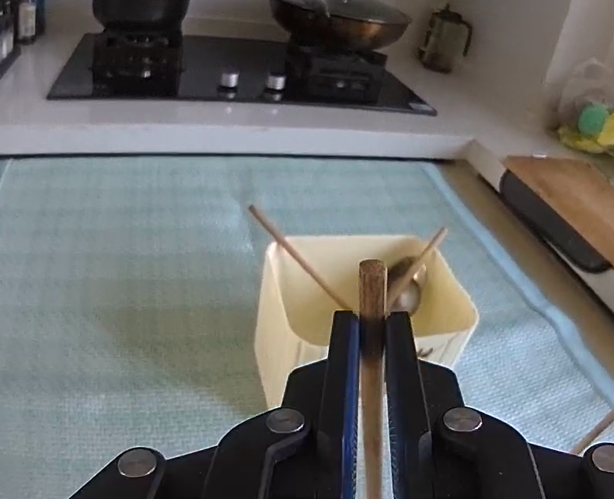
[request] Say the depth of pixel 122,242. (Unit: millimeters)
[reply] Depth: 551 mm.
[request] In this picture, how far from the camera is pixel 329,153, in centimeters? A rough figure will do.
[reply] Around 79 cm.
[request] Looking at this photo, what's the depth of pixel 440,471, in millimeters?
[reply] Depth: 71 mm.
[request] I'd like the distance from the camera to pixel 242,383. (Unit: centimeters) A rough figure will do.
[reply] 43 cm.
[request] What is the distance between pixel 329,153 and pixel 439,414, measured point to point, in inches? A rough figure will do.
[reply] Approximately 29 in.
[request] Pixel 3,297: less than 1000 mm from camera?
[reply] yes
